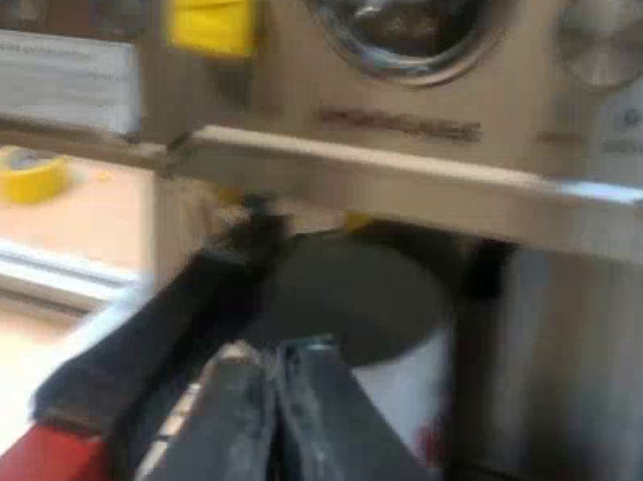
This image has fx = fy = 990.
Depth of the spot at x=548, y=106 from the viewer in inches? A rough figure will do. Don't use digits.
Eight inches.
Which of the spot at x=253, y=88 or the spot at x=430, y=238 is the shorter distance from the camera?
The spot at x=253, y=88.
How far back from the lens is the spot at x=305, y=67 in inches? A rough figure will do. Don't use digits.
Nine inches.
